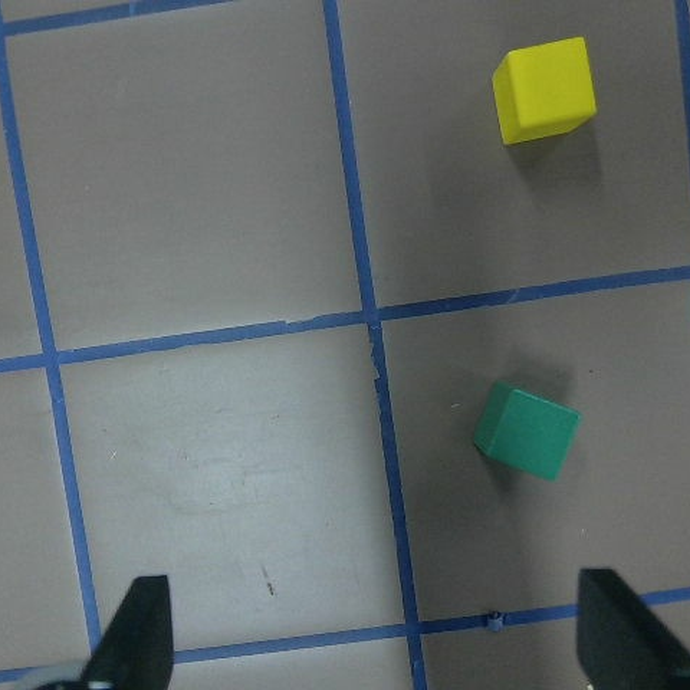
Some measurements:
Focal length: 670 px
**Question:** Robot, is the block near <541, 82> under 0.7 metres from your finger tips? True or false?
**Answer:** True.

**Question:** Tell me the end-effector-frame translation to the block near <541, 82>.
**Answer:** Right 0.128 metres / up 0.195 metres / forward 0.288 metres.

